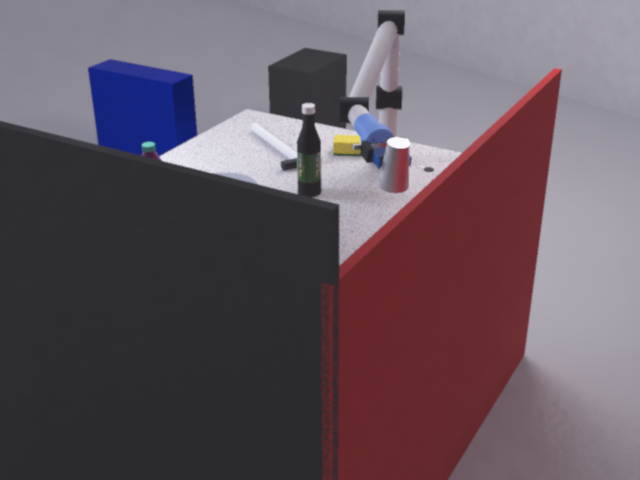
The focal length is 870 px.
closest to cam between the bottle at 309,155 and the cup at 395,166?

The cup

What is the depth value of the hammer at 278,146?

2.43 meters

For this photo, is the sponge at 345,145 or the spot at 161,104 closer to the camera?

The sponge at 345,145

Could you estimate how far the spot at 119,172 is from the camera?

1.43 meters

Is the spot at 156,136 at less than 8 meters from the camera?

Yes

